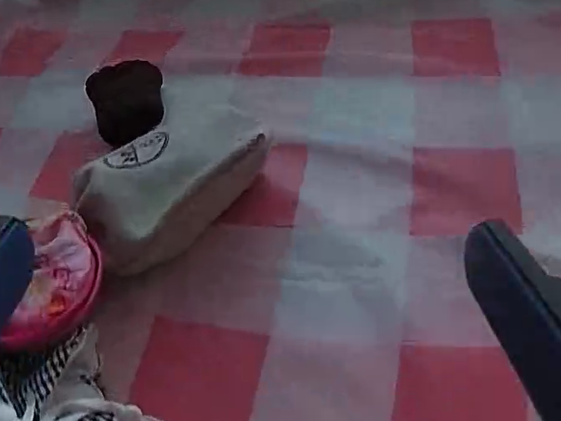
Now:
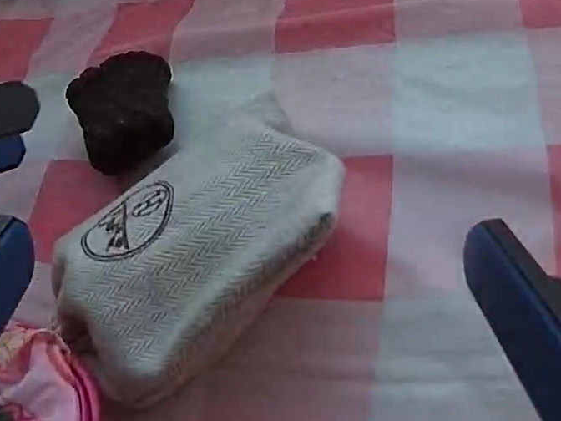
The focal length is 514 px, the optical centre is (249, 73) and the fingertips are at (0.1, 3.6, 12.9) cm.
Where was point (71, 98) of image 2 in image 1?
[88, 86]
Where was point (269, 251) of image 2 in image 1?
[223, 182]
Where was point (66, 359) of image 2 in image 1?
[84, 231]
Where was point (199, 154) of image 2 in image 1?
[185, 122]
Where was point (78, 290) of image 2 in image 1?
[101, 185]
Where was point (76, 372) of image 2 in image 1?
[90, 239]
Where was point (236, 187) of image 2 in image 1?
[210, 138]
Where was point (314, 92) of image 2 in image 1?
[261, 101]
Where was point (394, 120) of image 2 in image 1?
[314, 123]
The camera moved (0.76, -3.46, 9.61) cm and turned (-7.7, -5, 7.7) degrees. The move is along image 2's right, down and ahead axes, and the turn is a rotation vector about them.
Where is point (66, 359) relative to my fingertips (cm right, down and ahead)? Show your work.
Match in image 1: (84, 231)
Lens distortion: too large to triangulate
Depth by eye ≈ 12.4 cm
Right of the camera ≈ -5.2 cm
Down from the camera ≈ 8.2 cm
Offset = (right, down, depth) - fingertips = (-5.2, 8.2, 12.4) - (0.1, 3.6, 12.9) = (-5.3, 4.6, -0.5) cm
Is that point where the fingertips would close? no
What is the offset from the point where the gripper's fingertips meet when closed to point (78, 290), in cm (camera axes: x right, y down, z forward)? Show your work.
Match in image 1: (101, 185)
Lens distortion: too large to triangulate
Depth by eye ≈ 13.1 cm
Right of the camera ≈ -4.8 cm
Down from the camera ≈ 6.2 cm
Offset = (right, down, depth) - fingertips = (-4.8, 6.2, 13.1) - (0.1, 3.6, 12.9) = (-4.9, 2.6, 0.2) cm
Is that point where the fingertips would close? no
